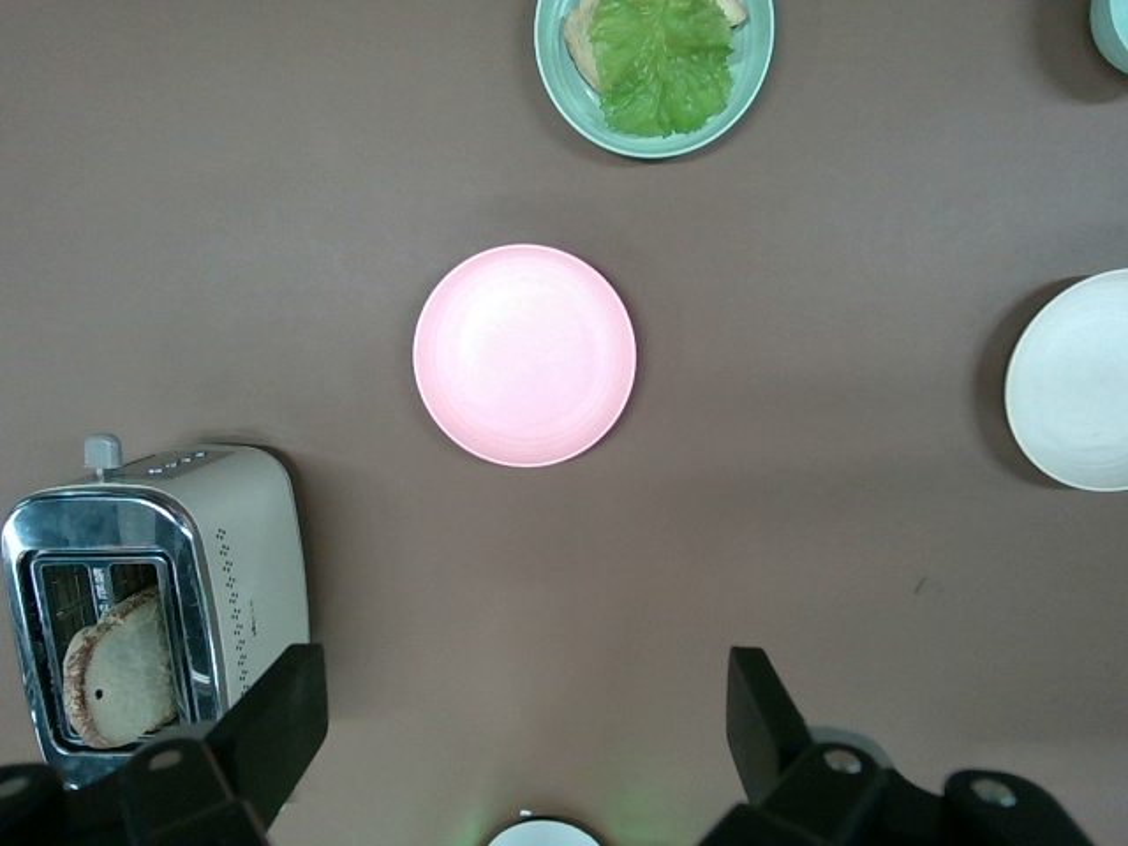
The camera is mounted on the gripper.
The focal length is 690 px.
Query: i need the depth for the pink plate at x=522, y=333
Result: 61.5 centimetres
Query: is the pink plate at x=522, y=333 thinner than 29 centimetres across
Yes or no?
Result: Yes
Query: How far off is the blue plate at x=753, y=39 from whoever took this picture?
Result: 54.9 centimetres
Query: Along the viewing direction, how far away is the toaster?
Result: 48.7 centimetres
